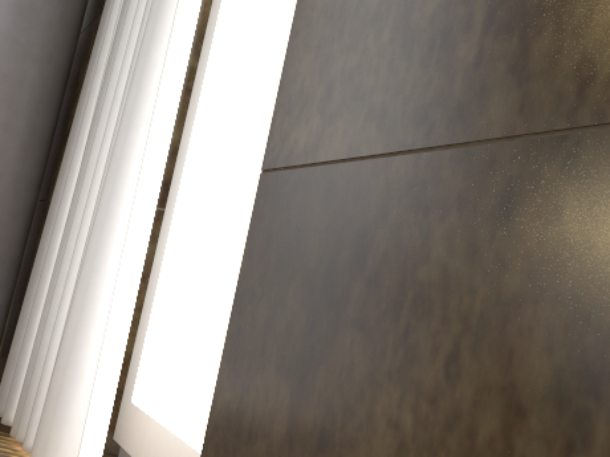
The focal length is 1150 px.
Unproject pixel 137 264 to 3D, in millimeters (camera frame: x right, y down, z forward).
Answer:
(-179, 37, 1235)

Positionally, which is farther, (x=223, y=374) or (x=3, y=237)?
(x=3, y=237)

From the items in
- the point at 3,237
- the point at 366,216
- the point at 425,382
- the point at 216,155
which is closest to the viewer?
the point at 425,382

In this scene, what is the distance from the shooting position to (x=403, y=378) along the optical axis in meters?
0.62

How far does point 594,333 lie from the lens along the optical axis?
47 centimetres

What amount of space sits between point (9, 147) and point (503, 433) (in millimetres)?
1712

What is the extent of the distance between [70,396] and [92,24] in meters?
1.13

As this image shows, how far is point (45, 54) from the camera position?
2116mm

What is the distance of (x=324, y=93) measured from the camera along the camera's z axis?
834mm

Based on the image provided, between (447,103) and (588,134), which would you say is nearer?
(588,134)

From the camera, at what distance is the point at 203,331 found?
175 centimetres

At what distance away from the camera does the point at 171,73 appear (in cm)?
125

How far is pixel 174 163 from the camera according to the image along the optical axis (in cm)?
173

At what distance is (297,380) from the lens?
2.51 feet

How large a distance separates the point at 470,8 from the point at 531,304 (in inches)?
7.6

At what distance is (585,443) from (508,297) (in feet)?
0.30

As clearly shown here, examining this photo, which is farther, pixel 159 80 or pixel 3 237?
pixel 3 237

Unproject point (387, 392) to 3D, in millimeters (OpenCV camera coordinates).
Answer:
(44, 86, 636)

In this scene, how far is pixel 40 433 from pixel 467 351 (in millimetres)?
786

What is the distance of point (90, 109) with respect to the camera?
1.58 m

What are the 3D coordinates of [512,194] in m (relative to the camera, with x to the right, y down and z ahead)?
(0.10, -0.02, 0.55)

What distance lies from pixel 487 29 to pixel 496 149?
0.07 metres

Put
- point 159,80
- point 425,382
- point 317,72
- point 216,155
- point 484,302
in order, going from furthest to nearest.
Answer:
point 216,155 > point 159,80 > point 317,72 > point 425,382 > point 484,302
